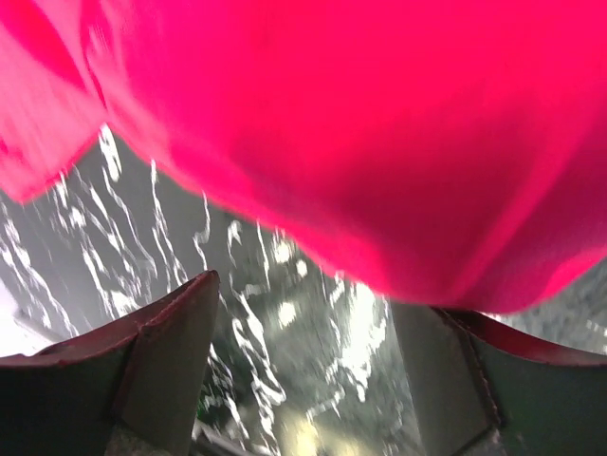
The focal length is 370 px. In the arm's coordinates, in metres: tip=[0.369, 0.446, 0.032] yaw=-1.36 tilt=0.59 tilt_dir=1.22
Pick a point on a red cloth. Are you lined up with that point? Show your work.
Red cloth: pixel (422, 140)
Where the gripper would land: (321, 259)
Gap right in the image ≈ 0.037 m
Gap up in the image ≈ 0.062 m
Image right, in the arm's axes = (cos(yaw), sin(yaw)) = (cos(-1.36), sin(-1.36)) = (0.209, -0.978)
Image up, in the arm's axes = (-sin(yaw), cos(yaw)) = (0.978, 0.209)
Move = gap right * image right + gap up * image up = 0.037 * (0.209, -0.978) + 0.062 * (0.978, 0.209) = (0.068, -0.023) m
Goal = tip + move = (0.369, 0.446) + (0.068, -0.023) = (0.437, 0.423) m
Distance to move = sqrt(0.068^2 + (-0.023)^2) = 0.072 m
Lined up (within 0.02 m)? 0.072 >= 0.02, so no
